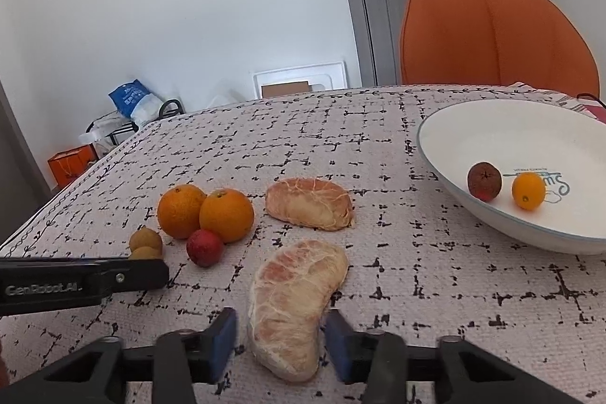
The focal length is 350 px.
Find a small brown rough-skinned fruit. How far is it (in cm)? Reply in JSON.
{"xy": [485, 179], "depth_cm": 20.1}
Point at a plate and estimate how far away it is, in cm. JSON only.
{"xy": [558, 143], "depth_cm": 23.2}
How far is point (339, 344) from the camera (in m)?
0.099
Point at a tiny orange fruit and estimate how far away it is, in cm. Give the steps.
Location: (226, 213)
Endpoints: (205, 200), (250, 229)
Size in the image = √((250 − 205)² + (229 − 200)²) = 54 px
Physical size ≈ 3.7 cm
Distance from the camera = focal length × physical size ÷ size in the image = 350 × 3.7 ÷ 54 = 24.0 cm
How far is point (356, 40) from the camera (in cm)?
144.7
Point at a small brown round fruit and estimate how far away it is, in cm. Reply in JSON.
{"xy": [145, 237], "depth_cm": 23.8}
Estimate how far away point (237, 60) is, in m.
1.664
